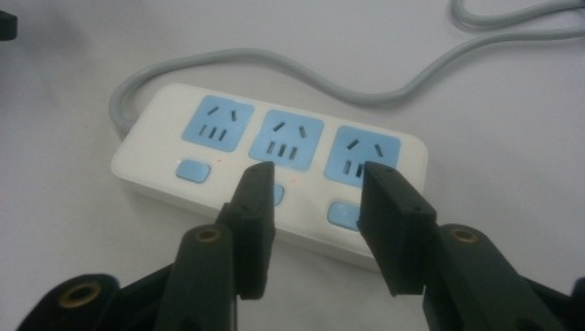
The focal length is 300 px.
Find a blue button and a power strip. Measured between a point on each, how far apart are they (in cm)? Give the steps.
Blue button: at (193, 170), depth ≈ 16.1 cm
Power strip: at (206, 133), depth ≈ 17.1 cm
Gap in the image plane ≈ 2.1 cm
Depth gap = 17.1 - 16.1 = 1.0 cm
Straight-line distance = √(gap in the image plane² + depth gap²) = √(2.1² + 1.0²) = 2.3 cm
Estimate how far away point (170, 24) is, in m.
0.264
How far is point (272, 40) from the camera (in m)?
0.245
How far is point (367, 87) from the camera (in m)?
0.216
